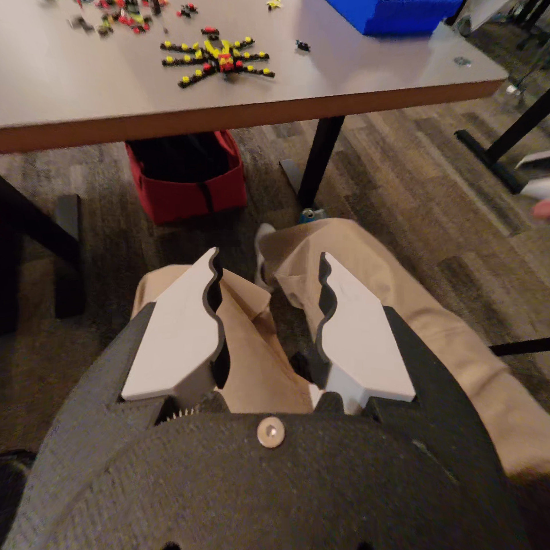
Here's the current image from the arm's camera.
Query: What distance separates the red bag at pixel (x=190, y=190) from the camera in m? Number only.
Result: 0.862
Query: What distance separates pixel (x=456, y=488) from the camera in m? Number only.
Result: 0.043
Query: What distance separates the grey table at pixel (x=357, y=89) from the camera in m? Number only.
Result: 0.356
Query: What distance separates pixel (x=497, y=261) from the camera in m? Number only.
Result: 1.162
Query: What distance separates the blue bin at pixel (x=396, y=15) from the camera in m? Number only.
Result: 0.422
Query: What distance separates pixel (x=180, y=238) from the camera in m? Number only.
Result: 1.011
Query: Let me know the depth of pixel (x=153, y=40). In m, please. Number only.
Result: 0.350
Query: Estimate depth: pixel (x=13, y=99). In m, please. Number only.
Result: 0.261
